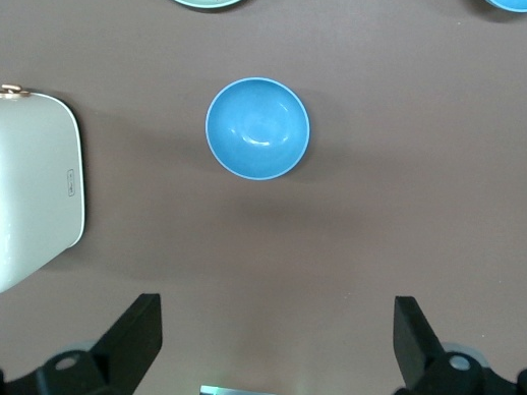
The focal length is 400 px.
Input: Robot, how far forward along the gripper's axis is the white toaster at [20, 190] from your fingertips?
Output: The white toaster at [20, 190]: 28.3cm.
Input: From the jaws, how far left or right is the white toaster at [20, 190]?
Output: Just about 31.5cm left.
